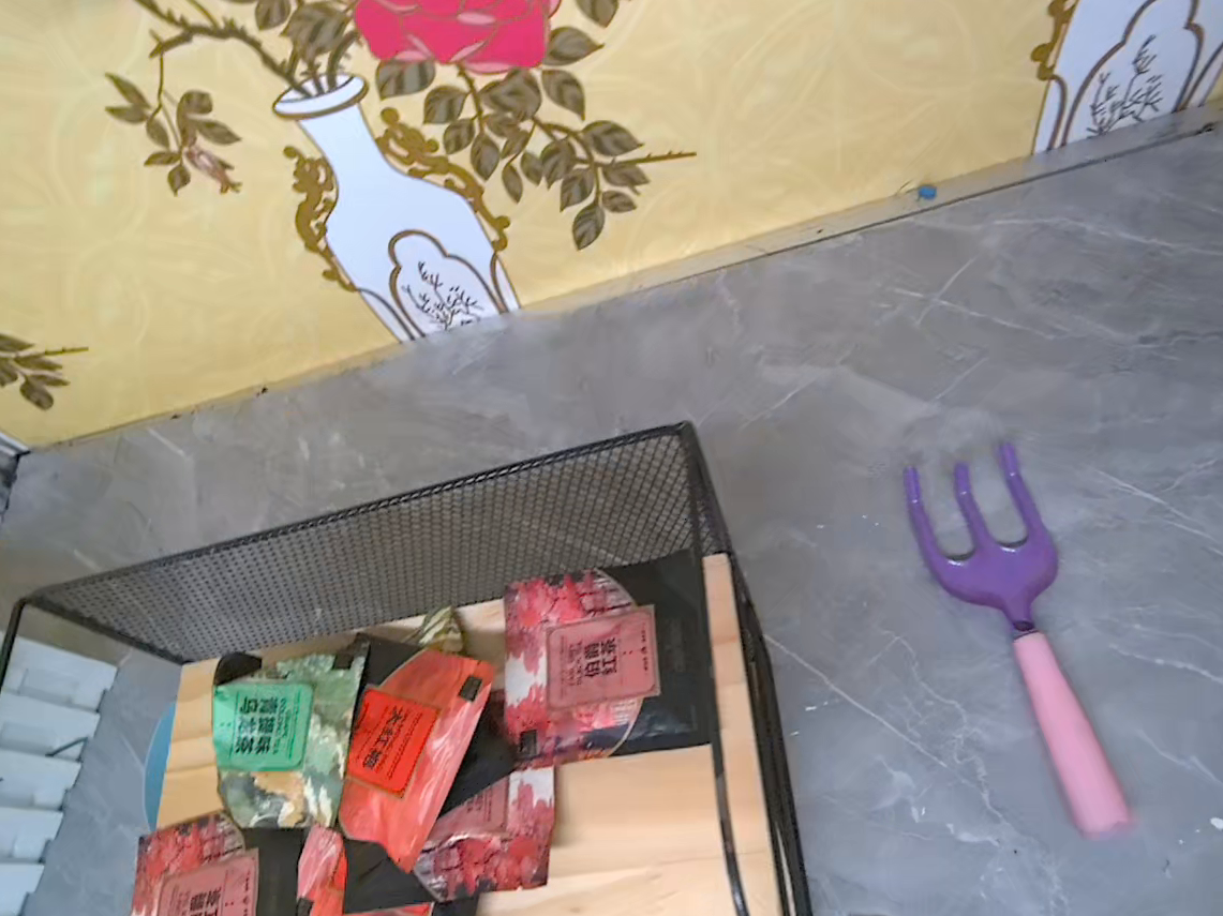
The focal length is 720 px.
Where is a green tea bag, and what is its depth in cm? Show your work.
Position in the image: (283, 703)
Edges: (213, 739), (349, 739)
Size in pixels = 349 - 213 = 136 px
True size ~ 6.3 cm
Depth = focal length * true size / size in pixels = 720 * 6.3 / 136 = 33.4 cm
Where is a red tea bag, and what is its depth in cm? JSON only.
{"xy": [426, 689], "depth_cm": 32.1}
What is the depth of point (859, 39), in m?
0.48
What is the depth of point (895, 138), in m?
0.55
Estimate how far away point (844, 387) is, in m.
0.52
